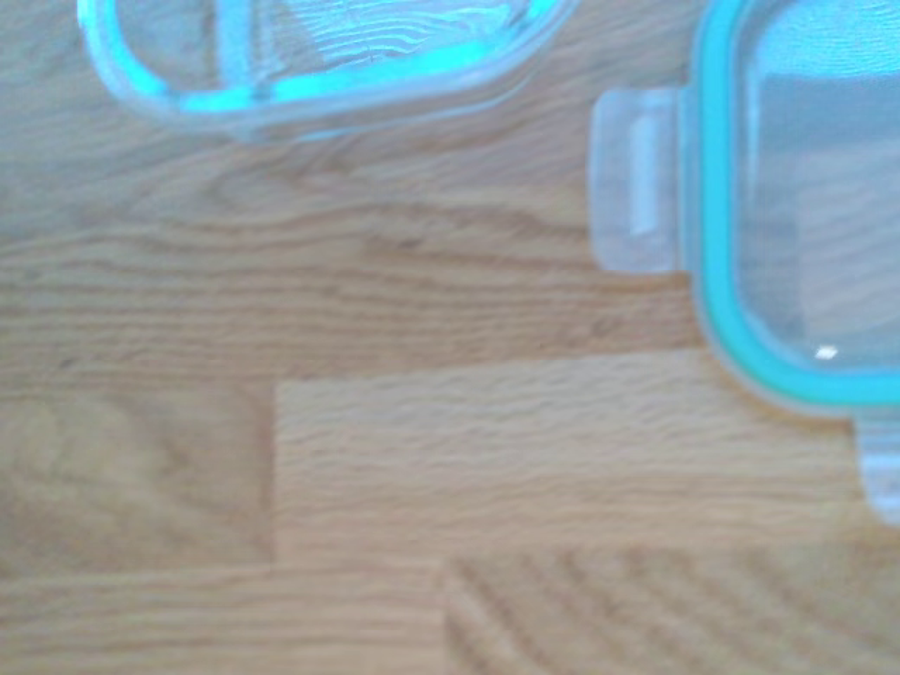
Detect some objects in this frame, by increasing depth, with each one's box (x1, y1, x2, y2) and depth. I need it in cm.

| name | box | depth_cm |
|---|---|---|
| clear plastic container lid | [589, 0, 900, 525] | 23.1 |
| clear plastic container lid | [79, 0, 577, 138] | 26.1 |

